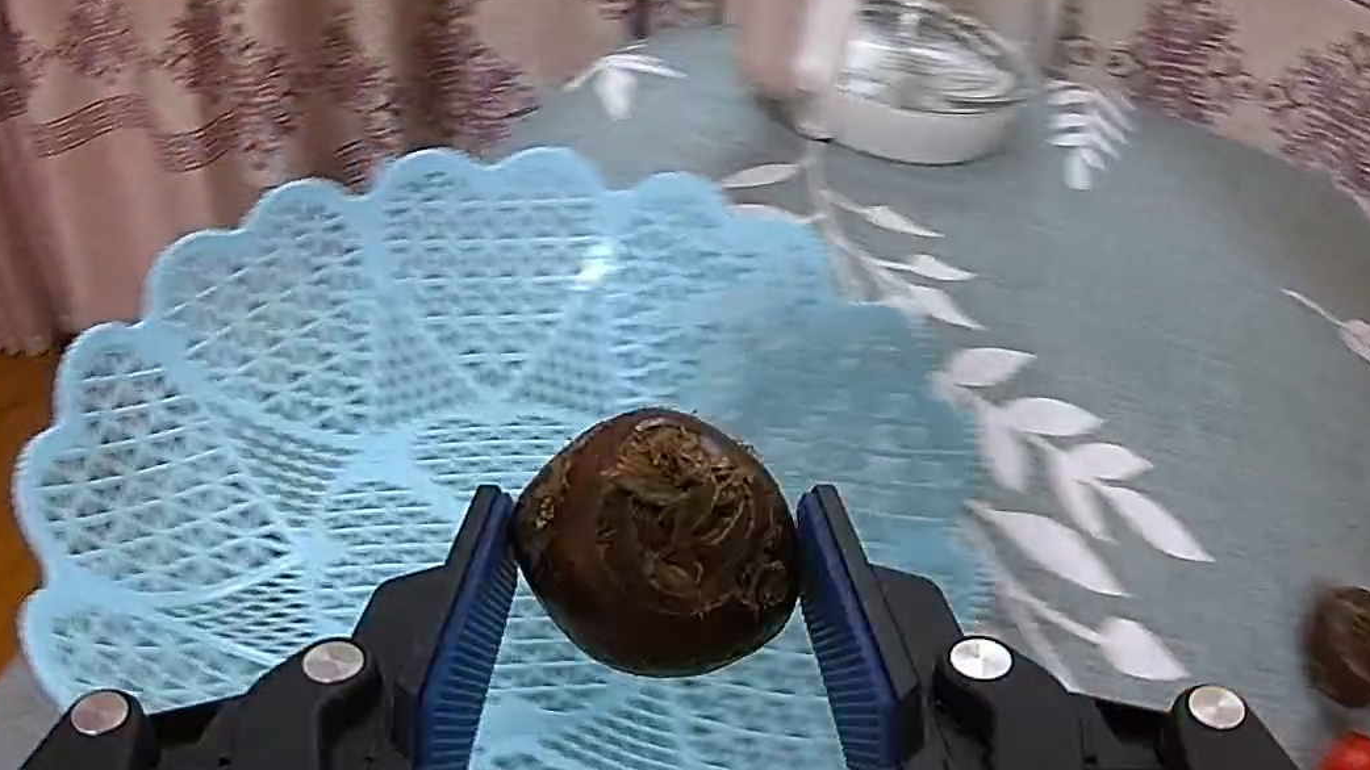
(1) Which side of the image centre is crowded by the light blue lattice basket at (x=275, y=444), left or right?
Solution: left
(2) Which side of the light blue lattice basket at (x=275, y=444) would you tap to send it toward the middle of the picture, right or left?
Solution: left
